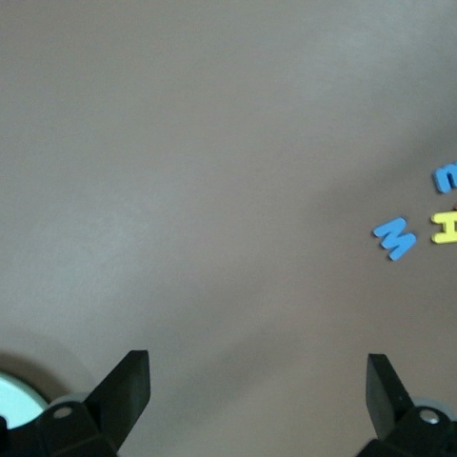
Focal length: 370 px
Report the horizontal and vertical correction that brings the gripper in line with the blue letter at (400, 242). I need it in cm. Reply in plain English.
12.8 cm to the right and 3.5 cm up to line up with the blue letter at (400, 242).
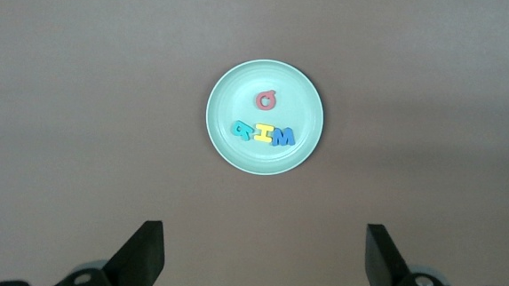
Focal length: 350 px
Report the horizontal and vertical correction that brings the gripper in line with the mint green plate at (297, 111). I need it in cm. Reply in plain English.
2.7 cm to the right and 2.3 cm up to line up with the mint green plate.
